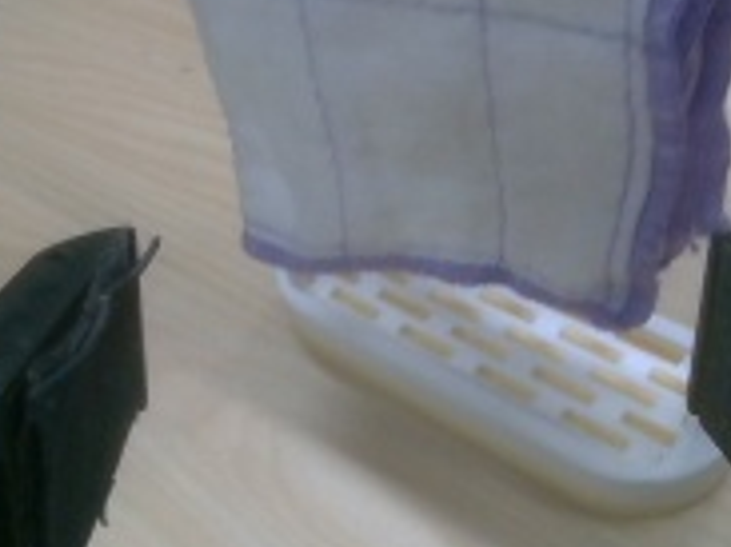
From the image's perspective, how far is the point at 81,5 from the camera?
507 millimetres

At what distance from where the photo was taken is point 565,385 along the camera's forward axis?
283 mm

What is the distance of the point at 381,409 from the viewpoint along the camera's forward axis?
0.302 metres

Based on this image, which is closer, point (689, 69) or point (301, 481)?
point (689, 69)

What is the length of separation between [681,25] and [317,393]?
196 millimetres

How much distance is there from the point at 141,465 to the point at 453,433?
109mm

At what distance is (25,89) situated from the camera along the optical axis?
0.460 m

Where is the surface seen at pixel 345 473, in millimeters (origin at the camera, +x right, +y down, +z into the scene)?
(-7, 65, 290)

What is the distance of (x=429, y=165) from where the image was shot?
0.217m

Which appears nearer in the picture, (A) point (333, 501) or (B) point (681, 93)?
(B) point (681, 93)

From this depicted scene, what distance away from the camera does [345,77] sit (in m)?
0.207

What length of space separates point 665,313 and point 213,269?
174 mm

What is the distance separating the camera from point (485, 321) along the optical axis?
303 mm

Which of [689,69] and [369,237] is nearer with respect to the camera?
[689,69]

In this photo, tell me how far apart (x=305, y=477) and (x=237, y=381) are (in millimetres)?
48

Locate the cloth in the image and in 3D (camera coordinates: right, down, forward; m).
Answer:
(453,5), at (0.018, -0.055, 0.175)

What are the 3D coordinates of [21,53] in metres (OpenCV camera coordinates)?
(-0.197, -0.126, 0.485)

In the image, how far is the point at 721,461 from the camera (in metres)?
0.250
